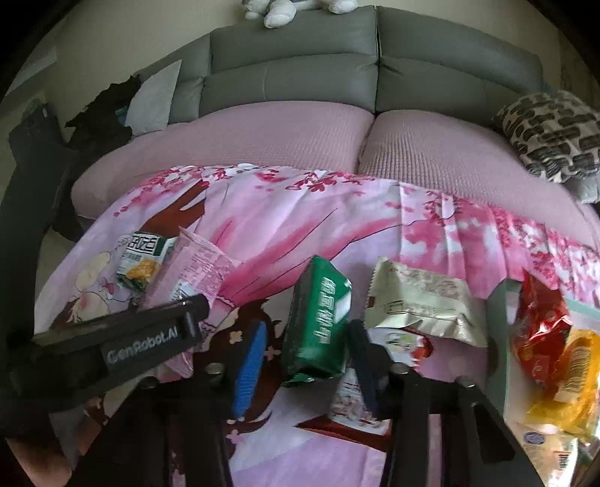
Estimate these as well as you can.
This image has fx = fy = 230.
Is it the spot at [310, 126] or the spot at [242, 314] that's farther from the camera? the spot at [310, 126]
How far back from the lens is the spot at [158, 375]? 13.2cm
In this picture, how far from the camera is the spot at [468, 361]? 11.9cm
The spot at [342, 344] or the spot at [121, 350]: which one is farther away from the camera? the spot at [342, 344]
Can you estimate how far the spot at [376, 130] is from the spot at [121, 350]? 60.8cm
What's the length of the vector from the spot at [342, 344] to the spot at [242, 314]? 8.4cm
